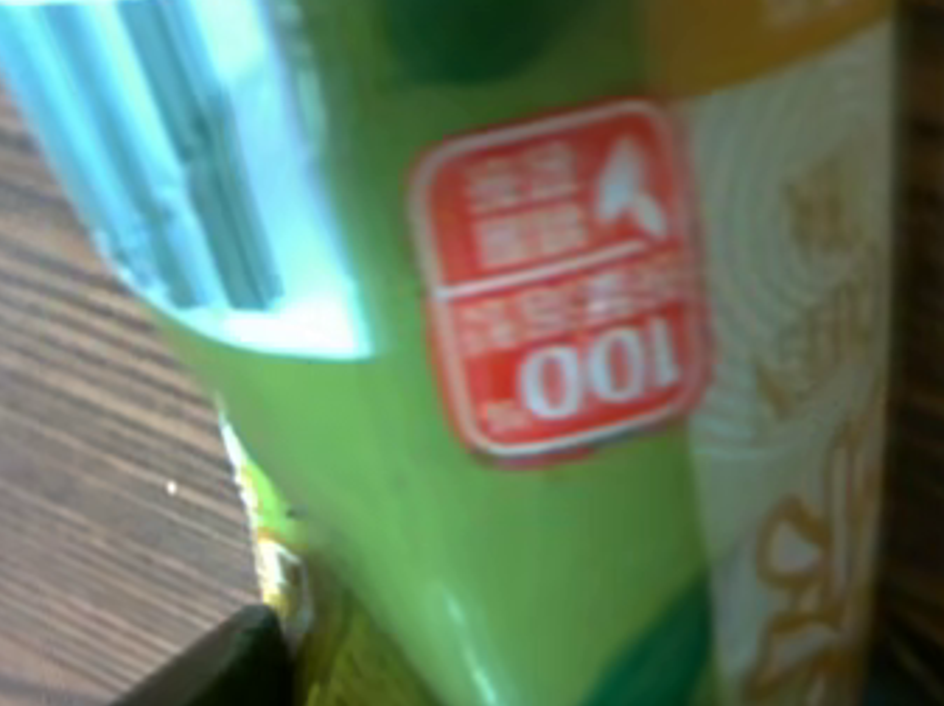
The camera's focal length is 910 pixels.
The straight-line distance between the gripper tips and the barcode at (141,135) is 6.6 cm.
